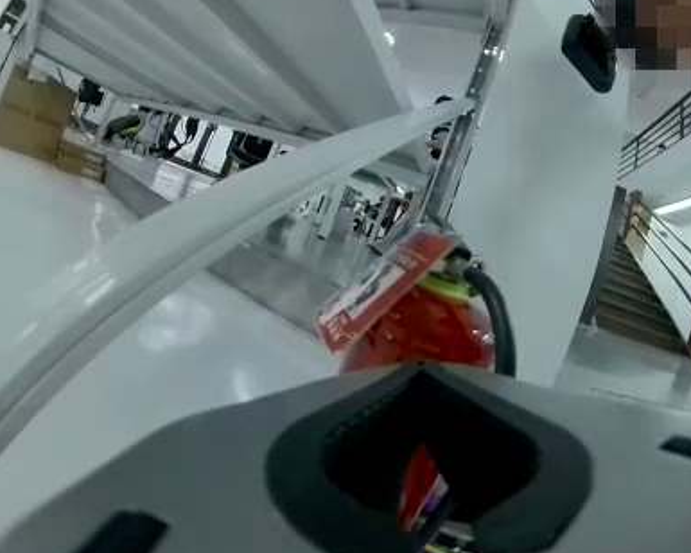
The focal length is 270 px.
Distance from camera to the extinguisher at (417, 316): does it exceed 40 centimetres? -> no
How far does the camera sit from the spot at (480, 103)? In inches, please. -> roughly 16.5 inches
